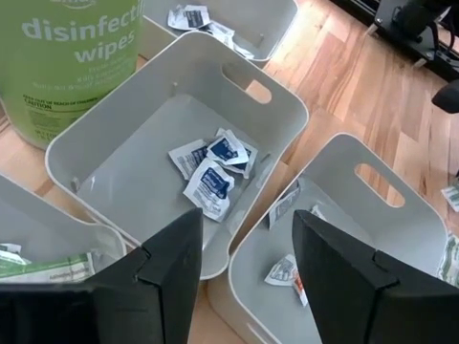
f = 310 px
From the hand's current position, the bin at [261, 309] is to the right.
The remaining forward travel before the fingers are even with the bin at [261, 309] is 119 mm.
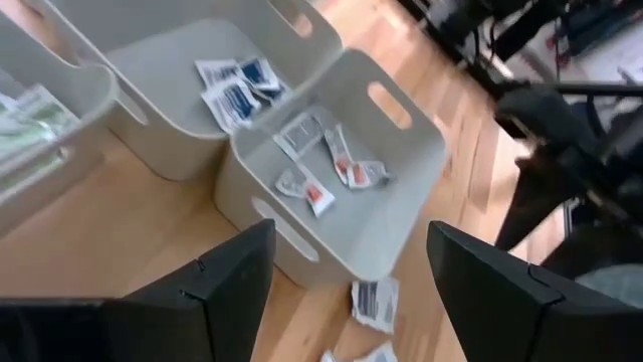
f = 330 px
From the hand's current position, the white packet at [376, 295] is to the right.
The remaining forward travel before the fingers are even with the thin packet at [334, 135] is 244 mm.
